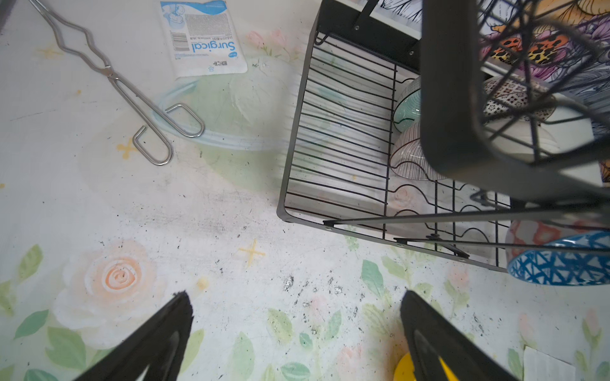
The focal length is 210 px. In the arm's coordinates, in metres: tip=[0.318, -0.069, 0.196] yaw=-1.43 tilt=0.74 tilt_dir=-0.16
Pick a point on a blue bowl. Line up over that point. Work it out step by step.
Blue bowl: pixel (551, 267)
Going straight down, the gripper lands at: (258, 263)
Gap right in the picture ≈ 0.267 m
Gap up in the picture ≈ 0.000 m
Picture right, in the arm's axes = (cos(yaw), sin(yaw)) = (cos(-1.43), sin(-1.43)) = (0.140, -0.990)
Picture up, in the arm's axes = (-sin(yaw), cos(yaw)) = (0.990, 0.140)
Move = gap right × picture right + gap up × picture up = 0.267 × (0.140, -0.990) + 0.000 × (0.990, 0.140) = (0.037, -0.264) m
Target = tip + move = (0.318, -0.069) + (0.037, -0.264) = (0.355, -0.333) m
Length of the move = √(0.037² + (-0.264)²) = 0.267 m
Already lined up (within 0.02 m)? 0.267 ≥ 0.02, so no
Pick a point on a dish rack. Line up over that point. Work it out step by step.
Dish rack: pixel (344, 193)
Going straight down, the gripper lands at: (258, 263)
Gap right in the picture ≈ 0.122 m
Gap up in the picture ≈ 0.087 m
Picture right, in the arm's axes = (cos(yaw), sin(yaw)) = (cos(-1.43), sin(-1.43)) = (0.140, -0.990)
Picture up, in the arm's axes = (-sin(yaw), cos(yaw)) = (0.990, 0.140)
Move = gap right × picture right + gap up × picture up = 0.122 × (0.140, -0.990) + 0.087 × (0.990, 0.140) = (0.103, -0.109) m
Target = tip + move = (0.318, -0.069) + (0.103, -0.109) = (0.421, -0.178) m
Length of the move = √(0.103² + (-0.109)²) = 0.150 m
Already lined up (within 0.02 m)? 0.150 ≥ 0.02, so no
